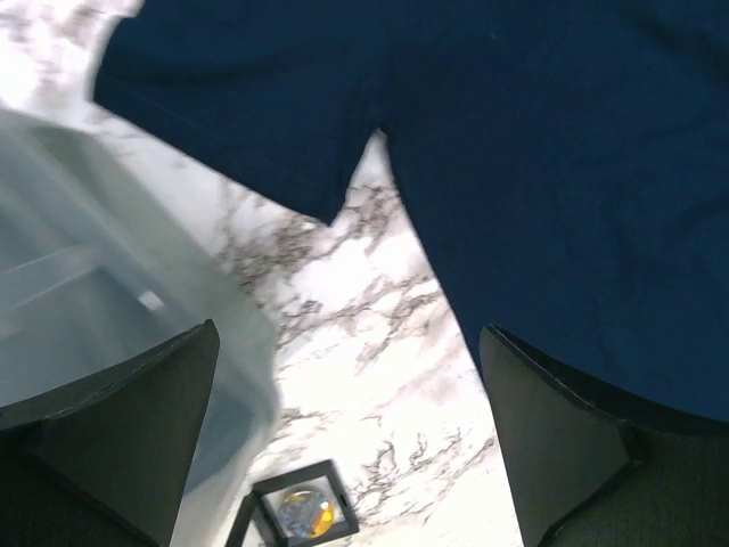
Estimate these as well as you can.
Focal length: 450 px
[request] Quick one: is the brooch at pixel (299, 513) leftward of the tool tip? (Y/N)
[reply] Y
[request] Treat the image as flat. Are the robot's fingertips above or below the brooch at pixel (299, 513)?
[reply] above
